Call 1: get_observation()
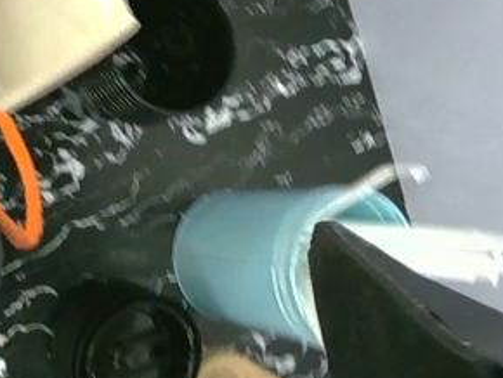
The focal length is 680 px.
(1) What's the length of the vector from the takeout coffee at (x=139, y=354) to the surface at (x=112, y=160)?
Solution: 5.9 inches
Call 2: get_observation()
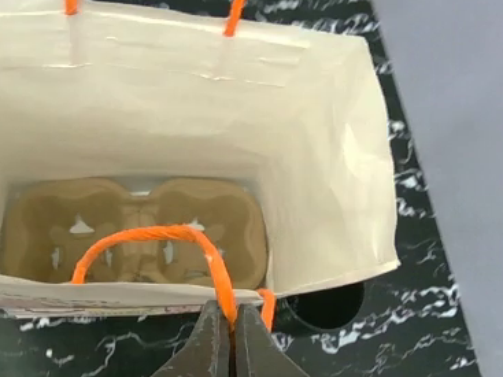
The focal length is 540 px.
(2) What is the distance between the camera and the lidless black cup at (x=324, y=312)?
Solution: 20.1 inches
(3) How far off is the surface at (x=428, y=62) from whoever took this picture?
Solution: 28.2 inches
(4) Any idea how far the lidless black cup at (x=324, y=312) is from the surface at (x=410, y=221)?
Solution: 9.8 inches
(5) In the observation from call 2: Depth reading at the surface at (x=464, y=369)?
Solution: 25.9 inches
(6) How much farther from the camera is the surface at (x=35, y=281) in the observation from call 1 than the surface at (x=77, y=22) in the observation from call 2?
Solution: 9.0 inches
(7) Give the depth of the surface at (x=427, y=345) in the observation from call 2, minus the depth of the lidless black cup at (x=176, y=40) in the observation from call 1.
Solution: 7.5 inches
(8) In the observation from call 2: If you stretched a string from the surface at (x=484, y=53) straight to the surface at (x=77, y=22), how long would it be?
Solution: 20.4 inches
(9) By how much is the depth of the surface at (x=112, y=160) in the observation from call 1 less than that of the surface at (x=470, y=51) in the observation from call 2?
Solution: 5.1 inches
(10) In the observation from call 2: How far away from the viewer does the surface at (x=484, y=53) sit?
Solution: 25.0 inches
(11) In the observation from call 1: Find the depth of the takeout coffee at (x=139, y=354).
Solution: 18.3 inches
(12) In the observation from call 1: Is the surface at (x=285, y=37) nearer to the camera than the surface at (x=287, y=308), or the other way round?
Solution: The surface at (x=287, y=308)
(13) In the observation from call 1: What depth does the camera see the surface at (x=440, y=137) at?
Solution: 25.0 inches
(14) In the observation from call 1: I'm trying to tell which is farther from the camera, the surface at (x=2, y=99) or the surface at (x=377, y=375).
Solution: The surface at (x=2, y=99)
